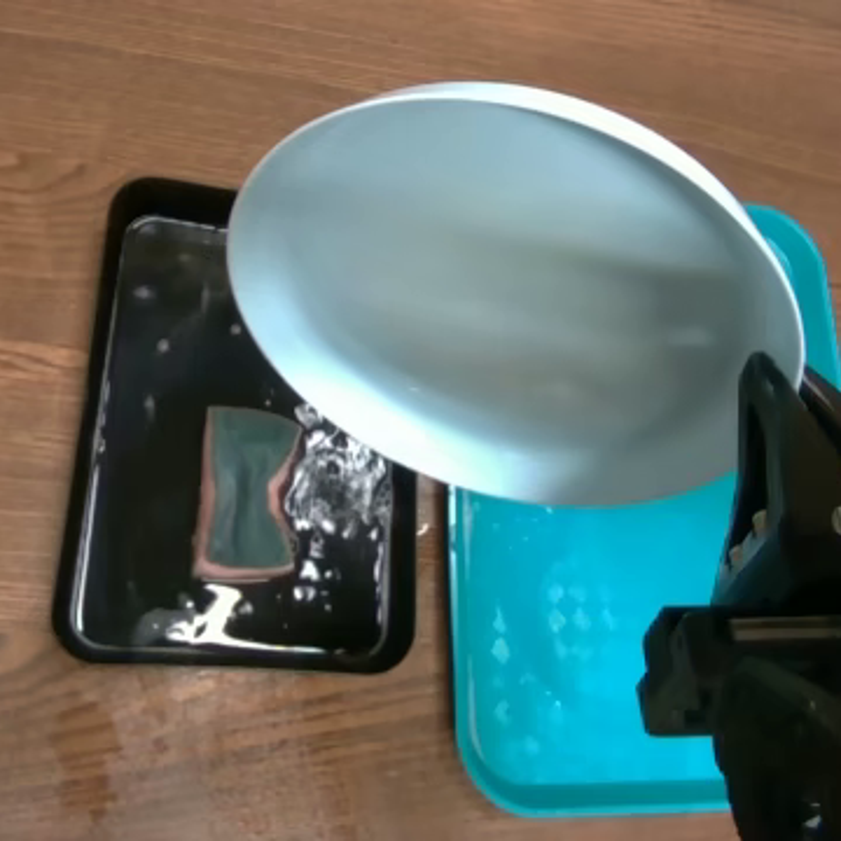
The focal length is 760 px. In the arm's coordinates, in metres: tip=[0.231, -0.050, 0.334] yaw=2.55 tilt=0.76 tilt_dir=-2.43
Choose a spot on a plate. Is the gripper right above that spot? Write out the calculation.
Plate: pixel (512, 295)
Where the gripper would land: (195, 647)
Offset right in the image ~ 0.083 m
Offset up in the image ~ 0.115 m
Image right, in the arm's axes = (cos(yaw), sin(yaw)) = (cos(2.55), sin(2.55)) = (-0.830, 0.558)
Image up, in the arm's axes = (-sin(yaw), cos(yaw)) = (-0.558, -0.830)
Move = offset right * image right + offset up * image up = 0.083 * (-0.830, 0.558) + 0.115 * (-0.558, -0.830) = (-0.133, -0.049) m
Target = tip + move = (0.231, -0.050) + (-0.133, -0.049) = (0.098, -0.099) m
Distance to move = sqrt((-0.133)**2 + (-0.049)**2) = 0.142 m
Lined up (within 0.02 m)? 0.142 >= 0.02, so no
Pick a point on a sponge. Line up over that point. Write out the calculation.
Sponge: pixel (244, 489)
Where the gripper would land: (195, 647)
Offset right in the image ~ 0.022 m
Offset up in the image ~ 0.086 m
Image right, in the arm's axes = (cos(yaw), sin(yaw)) = (cos(2.55), sin(2.55)) = (-0.830, 0.558)
Image up, in the arm's axes = (-sin(yaw), cos(yaw)) = (-0.558, -0.830)
Move = offset right * image right + offset up * image up = 0.022 * (-0.830, 0.558) + 0.086 * (-0.558, -0.830) = (-0.066, -0.059) m
Target = tip + move = (0.231, -0.050) + (-0.066, -0.059) = (0.165, -0.109) m
Distance to move = sqrt((-0.066)**2 + (-0.059)**2) = 0.089 m
Lined up already (within 0.02 m)? 0.089 >= 0.02, so no
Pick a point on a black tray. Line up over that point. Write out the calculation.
Black tray: pixel (141, 445)
Where the gripper would land: (195, 647)
Offset right in the image ~ -0.037 m
Offset up in the image ~ 0.109 m
Image right, in the arm's axes = (cos(yaw), sin(yaw)) = (cos(2.55), sin(2.55)) = (-0.830, 0.558)
Image up, in the arm's axes = (-sin(yaw), cos(yaw)) = (-0.558, -0.830)
Move = offset right * image right + offset up * image up = -0.037 * (-0.830, 0.558) + 0.109 * (-0.558, -0.830) = (-0.030, -0.111) m
Target = tip + move = (0.231, -0.050) + (-0.030, -0.111) = (0.201, -0.161) m
Distance to move = sqrt((-0.030)**2 + (-0.111)**2) = 0.115 m
Lined up already (within 0.02 m)? 0.115 >= 0.02, so no
